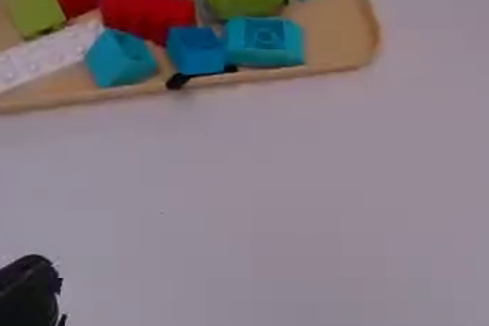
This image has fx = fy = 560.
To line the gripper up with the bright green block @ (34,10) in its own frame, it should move 20.5 centimeters to the left and 5.3 centimeters down.
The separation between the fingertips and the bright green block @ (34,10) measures 36.9 centimeters.
